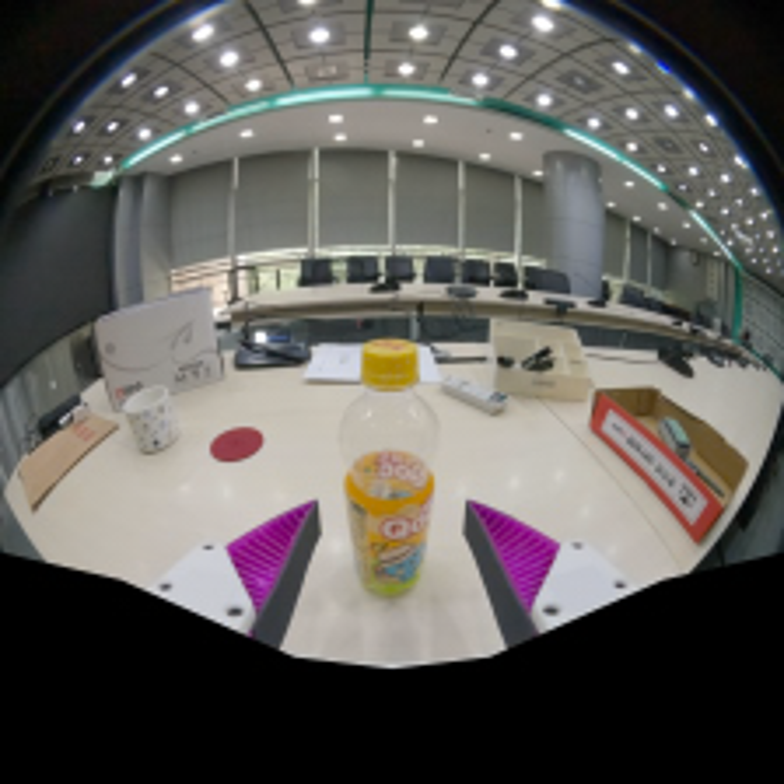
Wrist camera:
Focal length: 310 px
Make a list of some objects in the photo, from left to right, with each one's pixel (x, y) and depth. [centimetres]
1. white patterned cup: [152, 414]; 36.5 cm
2. white cardboard box: [166, 341]; 52.7 cm
3. red round coaster: [232, 446]; 42.2 cm
4. black office chair: [313, 271]; 441.5 cm
5. white paper sheet: [341, 362]; 72.0 cm
6. black office chair: [358, 267]; 461.3 cm
7. orange juice bottle: [386, 435]; 15.9 cm
8. black office chair: [397, 267]; 485.9 cm
9. black office chair: [439, 267]; 487.2 cm
10. black office chair: [474, 271]; 502.4 cm
11. white remote control: [481, 397]; 53.3 cm
12. black office chair: [502, 271]; 542.8 cm
13. black office chair: [551, 281]; 316.7 cm
14. white cardboard box: [572, 379]; 54.4 cm
15. black office chair: [631, 295]; 308.3 cm

